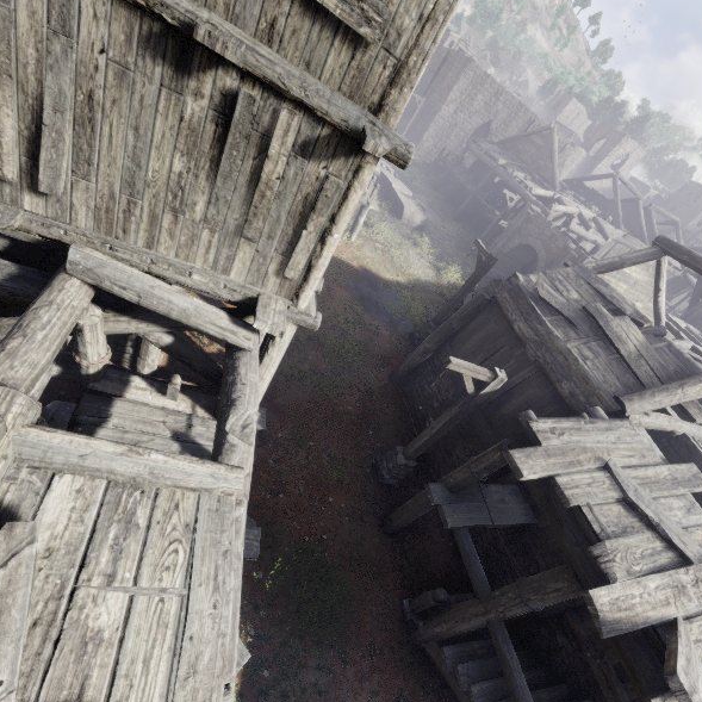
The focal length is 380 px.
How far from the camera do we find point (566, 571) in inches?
238

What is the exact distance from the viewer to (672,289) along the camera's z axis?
38895mm

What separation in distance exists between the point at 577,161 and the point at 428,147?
34.4 metres

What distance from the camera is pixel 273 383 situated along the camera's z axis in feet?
37.3

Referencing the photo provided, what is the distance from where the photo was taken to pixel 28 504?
10.1ft

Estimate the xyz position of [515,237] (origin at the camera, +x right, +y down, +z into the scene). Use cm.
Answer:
(1064, -734, 2437)

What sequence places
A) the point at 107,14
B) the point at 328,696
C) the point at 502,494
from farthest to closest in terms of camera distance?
the point at 502,494 → the point at 328,696 → the point at 107,14

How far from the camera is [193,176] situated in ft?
14.9

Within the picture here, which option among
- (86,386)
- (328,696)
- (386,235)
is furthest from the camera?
(386,235)

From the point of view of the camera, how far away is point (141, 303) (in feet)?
16.2

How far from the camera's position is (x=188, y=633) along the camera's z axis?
3245mm

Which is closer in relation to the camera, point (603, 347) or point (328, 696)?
point (328, 696)

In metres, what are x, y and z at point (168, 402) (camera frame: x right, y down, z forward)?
(-3.41, 0.95, 7.19)

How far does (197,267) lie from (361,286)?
1210 cm

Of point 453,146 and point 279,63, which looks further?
point 453,146

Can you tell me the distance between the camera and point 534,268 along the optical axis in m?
31.1

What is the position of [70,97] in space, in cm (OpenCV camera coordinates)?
(-284, -258, 385)

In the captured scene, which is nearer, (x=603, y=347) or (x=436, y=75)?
(x=603, y=347)

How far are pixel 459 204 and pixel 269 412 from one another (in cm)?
3039

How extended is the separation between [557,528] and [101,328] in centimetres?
785

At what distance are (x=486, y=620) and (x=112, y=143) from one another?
920cm

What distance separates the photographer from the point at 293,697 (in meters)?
6.83

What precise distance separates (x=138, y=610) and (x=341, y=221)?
4.63 metres
